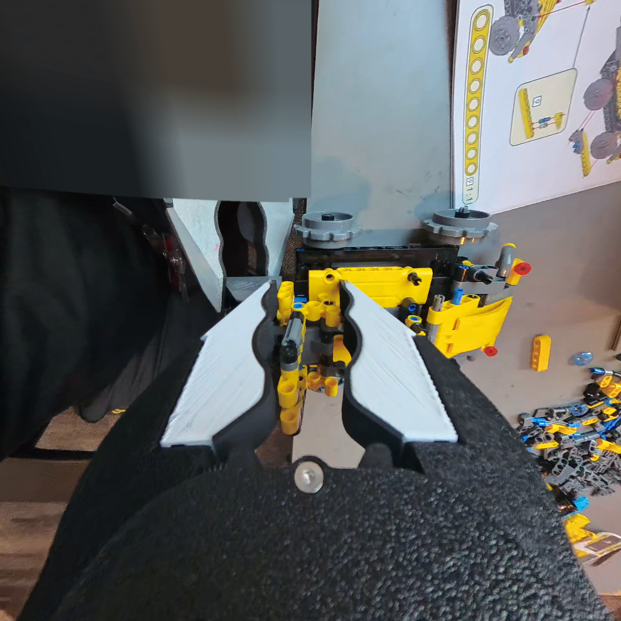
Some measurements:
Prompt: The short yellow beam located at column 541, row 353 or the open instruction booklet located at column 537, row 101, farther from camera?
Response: The short yellow beam.

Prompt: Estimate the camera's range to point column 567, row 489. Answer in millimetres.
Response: Approximately 339mm.

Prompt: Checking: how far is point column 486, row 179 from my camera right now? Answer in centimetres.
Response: Approximately 16cm.

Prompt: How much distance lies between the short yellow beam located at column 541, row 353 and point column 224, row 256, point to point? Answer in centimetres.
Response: Approximately 28cm.

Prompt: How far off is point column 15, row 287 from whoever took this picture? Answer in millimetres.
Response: Approximately 153mm.

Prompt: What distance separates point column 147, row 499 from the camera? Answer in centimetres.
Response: Approximately 5cm.

